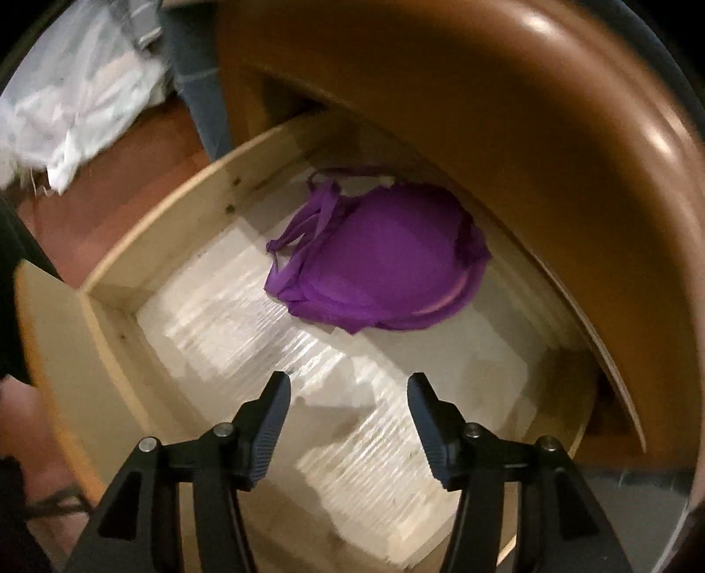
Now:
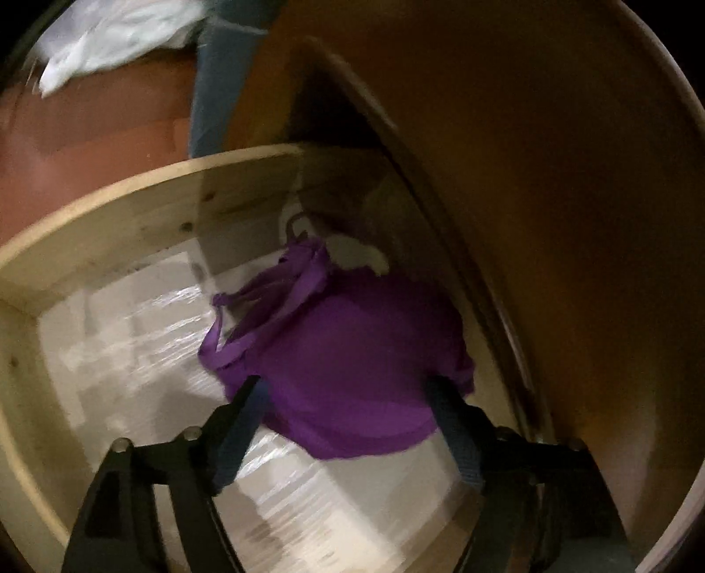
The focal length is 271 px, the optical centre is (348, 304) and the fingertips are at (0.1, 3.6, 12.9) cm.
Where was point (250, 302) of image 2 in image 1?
[294, 241]
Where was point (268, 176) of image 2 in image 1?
[273, 153]
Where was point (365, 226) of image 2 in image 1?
[368, 164]
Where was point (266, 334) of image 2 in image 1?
[307, 256]
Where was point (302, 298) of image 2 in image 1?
[325, 222]
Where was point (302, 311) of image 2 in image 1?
[333, 232]
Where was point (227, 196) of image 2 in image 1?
[250, 177]
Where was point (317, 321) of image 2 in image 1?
[345, 235]
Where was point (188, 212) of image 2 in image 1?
[227, 197]
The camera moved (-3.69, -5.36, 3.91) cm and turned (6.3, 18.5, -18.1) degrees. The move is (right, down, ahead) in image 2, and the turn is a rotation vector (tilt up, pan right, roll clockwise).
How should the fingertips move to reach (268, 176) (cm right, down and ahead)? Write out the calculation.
Match in image 1: (273, 153)
Lens distortion: too large to triangulate
Estimated depth: about 16.5 cm
Right of the camera: about -5.5 cm
Down from the camera: about -8.8 cm
Offset = (right, down, depth) - fingertips = (-5.5, -8.8, 16.5) - (0.1, 3.6, 12.9) = (-5.6, -12.4, 3.6) cm
Would the fingertips close on that exact spot? no
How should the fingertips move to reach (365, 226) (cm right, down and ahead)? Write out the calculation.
Match in image 1: (368, 164)
Lens distortion: too large to triangulate
Estimated depth: about 23.4 cm
Right of the camera: about 1.6 cm
Down from the camera: about -7.0 cm
Offset = (right, down, depth) - fingertips = (1.6, -7.0, 23.4) - (0.1, 3.6, 12.9) = (1.5, -10.6, 10.5) cm
Would the fingertips close on that exact spot? no
